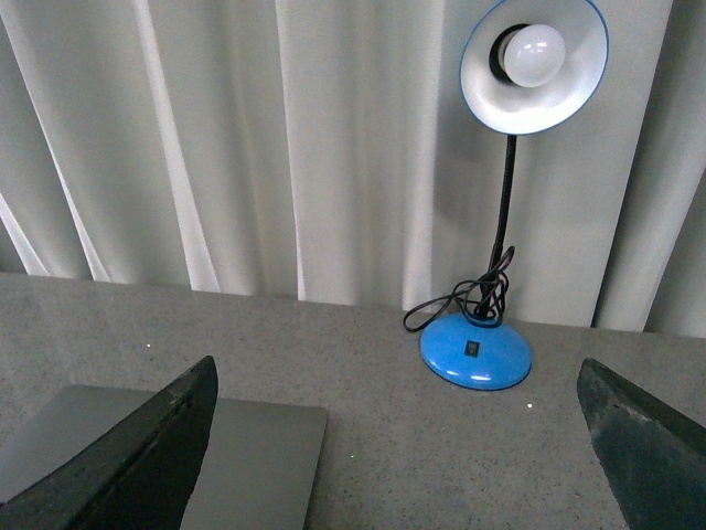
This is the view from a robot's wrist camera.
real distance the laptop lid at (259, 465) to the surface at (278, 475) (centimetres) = 2.2
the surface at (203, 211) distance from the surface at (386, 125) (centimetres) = 27.8
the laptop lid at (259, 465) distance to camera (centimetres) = 41.5
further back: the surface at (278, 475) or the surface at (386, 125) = surface at (386, 125)
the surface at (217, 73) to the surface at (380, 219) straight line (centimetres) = 28.2
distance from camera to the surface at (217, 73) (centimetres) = 53.8
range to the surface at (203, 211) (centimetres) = 61.5
